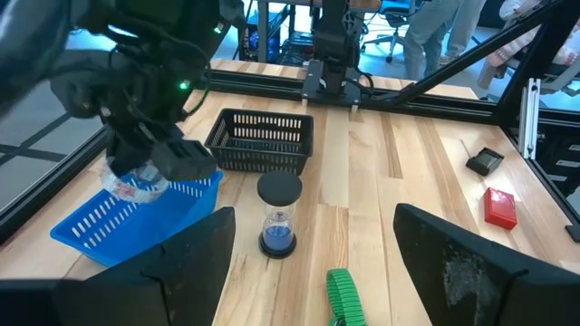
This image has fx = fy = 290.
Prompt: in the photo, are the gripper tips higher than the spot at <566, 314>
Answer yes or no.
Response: yes

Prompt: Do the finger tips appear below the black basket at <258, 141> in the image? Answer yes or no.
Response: yes

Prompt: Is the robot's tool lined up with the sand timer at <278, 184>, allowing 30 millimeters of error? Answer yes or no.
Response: no

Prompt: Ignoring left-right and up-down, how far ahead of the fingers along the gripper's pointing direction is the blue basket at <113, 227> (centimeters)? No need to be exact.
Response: 21 centimeters

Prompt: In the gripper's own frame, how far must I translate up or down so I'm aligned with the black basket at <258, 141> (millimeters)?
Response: 80 millimeters down

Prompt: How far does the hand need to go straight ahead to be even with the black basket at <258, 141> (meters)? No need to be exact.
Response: 0.40 meters

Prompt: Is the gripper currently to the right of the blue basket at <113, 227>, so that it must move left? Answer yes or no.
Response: yes

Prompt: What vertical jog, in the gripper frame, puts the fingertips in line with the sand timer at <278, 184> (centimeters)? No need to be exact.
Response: 6 centimeters down

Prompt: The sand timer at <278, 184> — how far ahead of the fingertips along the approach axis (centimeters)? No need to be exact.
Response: 18 centimeters

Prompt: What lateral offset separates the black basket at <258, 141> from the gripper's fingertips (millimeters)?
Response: 70 millimeters to the left

